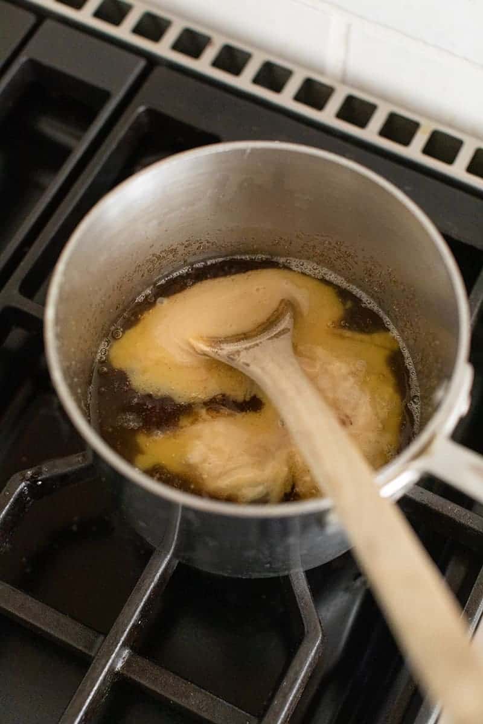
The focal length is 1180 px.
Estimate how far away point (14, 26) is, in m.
0.655
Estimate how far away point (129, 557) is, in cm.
57.2
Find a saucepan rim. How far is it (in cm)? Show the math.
Location: (212, 506)
Edges: (47, 341), (464, 361)
Span in the image = √((464 − 47)² + (361 − 341)²) = 417 px
Physical span ≈ 16.3 cm
Depth = focal length × physical span / span in the image = 1180 × 16.3 / 417 = 46.1 cm
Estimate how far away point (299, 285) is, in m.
0.604
